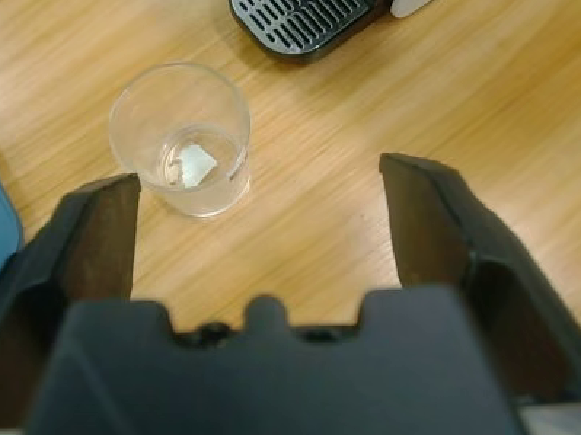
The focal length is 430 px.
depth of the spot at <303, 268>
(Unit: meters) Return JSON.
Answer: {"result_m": 0.287}
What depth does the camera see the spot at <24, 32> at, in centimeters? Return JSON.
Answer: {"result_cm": 30.5}
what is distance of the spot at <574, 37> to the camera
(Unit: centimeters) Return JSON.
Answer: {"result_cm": 32.5}
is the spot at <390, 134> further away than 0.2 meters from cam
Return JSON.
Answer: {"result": true}
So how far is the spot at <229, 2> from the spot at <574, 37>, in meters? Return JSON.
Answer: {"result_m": 0.250}
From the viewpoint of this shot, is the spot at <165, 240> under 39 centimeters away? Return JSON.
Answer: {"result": true}
